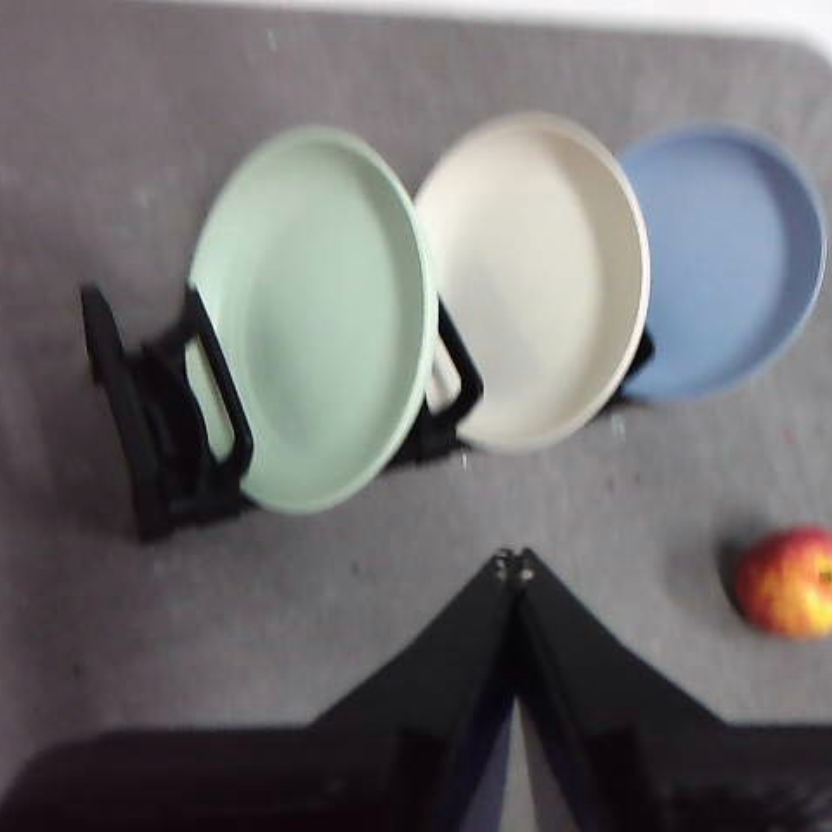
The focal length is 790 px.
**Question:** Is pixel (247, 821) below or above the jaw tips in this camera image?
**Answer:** below

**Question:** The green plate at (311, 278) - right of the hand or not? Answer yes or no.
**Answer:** no

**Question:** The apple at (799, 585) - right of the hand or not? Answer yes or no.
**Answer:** yes

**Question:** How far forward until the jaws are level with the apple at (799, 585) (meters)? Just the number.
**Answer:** 0.318

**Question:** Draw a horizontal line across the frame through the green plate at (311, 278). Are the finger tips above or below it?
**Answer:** below

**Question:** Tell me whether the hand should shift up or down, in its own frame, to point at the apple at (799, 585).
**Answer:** down

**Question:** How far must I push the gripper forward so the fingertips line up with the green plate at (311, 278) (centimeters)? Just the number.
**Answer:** 32.2

